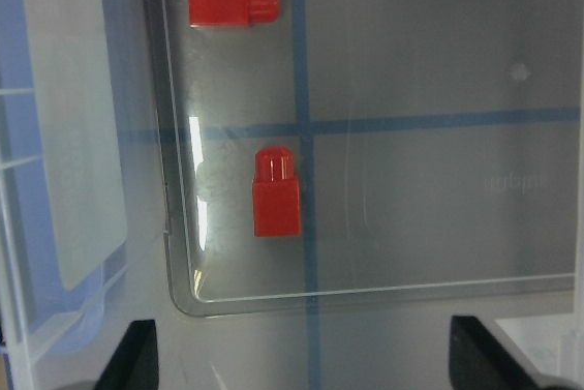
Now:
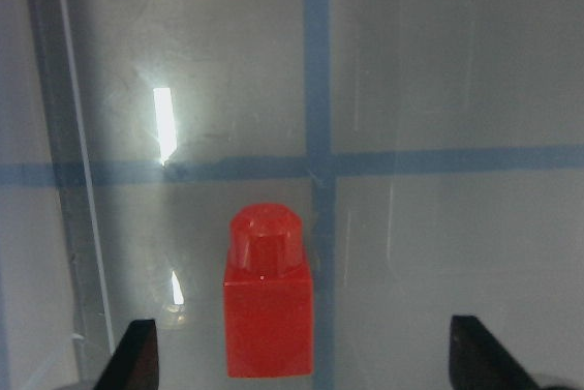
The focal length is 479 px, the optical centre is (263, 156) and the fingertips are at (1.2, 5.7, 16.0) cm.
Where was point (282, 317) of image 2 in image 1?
[283, 201]
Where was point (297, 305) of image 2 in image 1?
[290, 195]
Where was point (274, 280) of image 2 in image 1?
[279, 181]
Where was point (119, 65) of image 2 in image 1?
[196, 75]
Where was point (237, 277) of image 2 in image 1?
[259, 181]
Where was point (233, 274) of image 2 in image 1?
[257, 180]
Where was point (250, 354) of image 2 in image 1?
[266, 222]
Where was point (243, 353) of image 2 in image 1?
[263, 222]
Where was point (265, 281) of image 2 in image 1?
[273, 182]
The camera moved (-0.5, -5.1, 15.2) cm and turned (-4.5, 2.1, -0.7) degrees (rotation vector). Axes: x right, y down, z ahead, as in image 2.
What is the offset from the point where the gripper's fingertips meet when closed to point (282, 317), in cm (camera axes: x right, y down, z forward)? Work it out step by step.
In image 1: (283, 201)
Lens distortion: small
Corrected for the turn = (283, 201) rotated by (4.5, -2.1, 0.7) degrees = (265, 163)
Parallax in y = 163 - 317 = -154 px
Pixels from centre = 163 - 156 = 7 px
Depth = (focal length · move down - pixels from centre · move ahead) / parallax = (479 · (-5.1) - 7 · 15.2) / (-154) = (-2442.9 - 106.4) / (-154) = -2549.3 / (-154) = 16.6 cm
Right of the camera = (x - centre x) · depth / focal length = (282 - 263) · 16.6 / 479 = 0.7 cm
Down from the camera = (y - centre y) · depth / focal length = (317 - 156) · 16.6 / 479 = 5.6 cm
From the fingertips = (right, down, depth) - fingertips = (0.7, 5.6, 16.6) - (1.2, 5.7, 16.0) = (-0.5, -0.1, 0.6) cm
Between the fingers? maybe
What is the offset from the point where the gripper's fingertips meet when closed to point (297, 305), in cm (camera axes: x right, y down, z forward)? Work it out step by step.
In image 1: (290, 195)
Lens distortion: small
Corrected for the turn = (290, 195) rotated by (4.5, -2.1, 0.7) degrees = (272, 157)
Parallax in y = 157 - 305 = -148 px
Pixels from centre = 157 - 156 = 1 px
Depth = (focal length · move down - pixels from centre · move ahead) / parallax = (479 · (-5.1) - 1 · 15.2) / (-148) = (-2442.9 - 15.2) / (-148) = -2458.1 / (-148) = 16.6 cm
Right of the camera = (x - centre x) · depth / focal length = (297 - 263) · 16.6 / 479 = 1.2 cm
Down from the camera = (y - centre y) · depth / focal length = (305 - 156) · 16.6 / 479 = 5.2 cm
From the fingertips = (right, down, depth) - fingertips = (1.2, 5.2, 16.6) - (1.2, 5.7, 16.0) = (0.0, -0.5, 0.6) cm
Between the fingers? maybe
